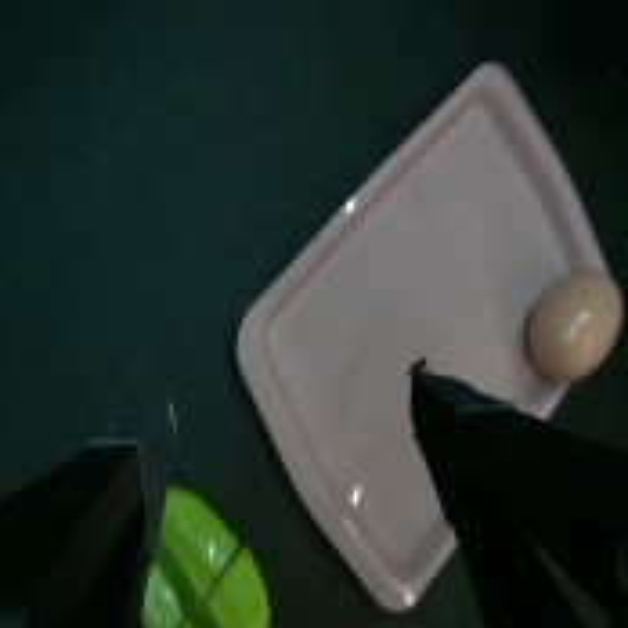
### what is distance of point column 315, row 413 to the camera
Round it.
about 33 cm

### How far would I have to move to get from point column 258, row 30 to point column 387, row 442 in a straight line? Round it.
about 20 cm

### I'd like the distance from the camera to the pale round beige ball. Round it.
about 36 cm

